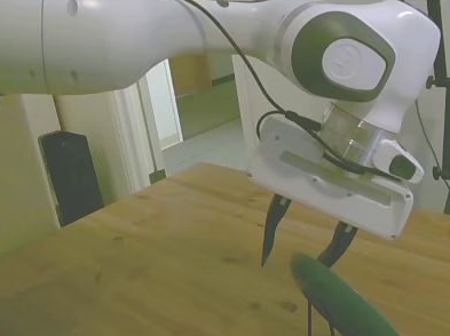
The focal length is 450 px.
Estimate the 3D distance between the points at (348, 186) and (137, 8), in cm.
30.5
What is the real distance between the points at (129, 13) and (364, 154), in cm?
28.0
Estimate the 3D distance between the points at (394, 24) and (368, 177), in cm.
17.5
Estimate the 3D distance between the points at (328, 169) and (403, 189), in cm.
8.7
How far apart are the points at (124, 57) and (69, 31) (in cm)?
4.7
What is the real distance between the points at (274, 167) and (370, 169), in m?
0.110
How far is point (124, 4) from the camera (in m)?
0.369
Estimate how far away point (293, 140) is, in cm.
51.5
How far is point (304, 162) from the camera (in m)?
0.522
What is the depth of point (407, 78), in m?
0.470
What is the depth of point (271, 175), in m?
0.525
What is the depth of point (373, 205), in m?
0.524
